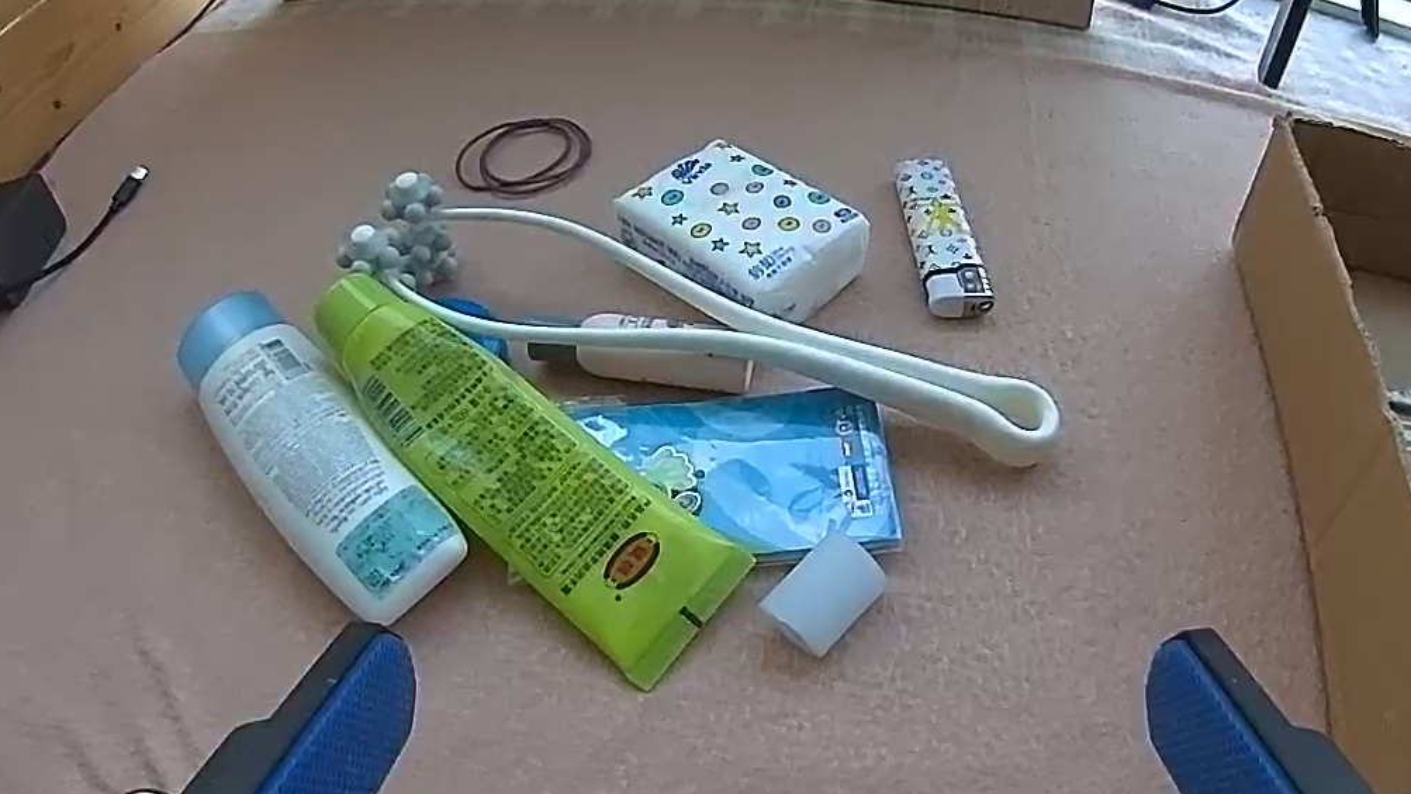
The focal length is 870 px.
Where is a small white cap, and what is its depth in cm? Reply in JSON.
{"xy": [830, 587], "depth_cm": 21.7}
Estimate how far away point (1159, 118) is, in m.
0.39
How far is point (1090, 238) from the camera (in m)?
0.33
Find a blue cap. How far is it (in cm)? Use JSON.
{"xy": [237, 314], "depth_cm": 26.1}
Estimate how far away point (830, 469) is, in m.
0.25
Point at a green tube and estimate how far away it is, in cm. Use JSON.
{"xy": [533, 486], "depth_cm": 23.1}
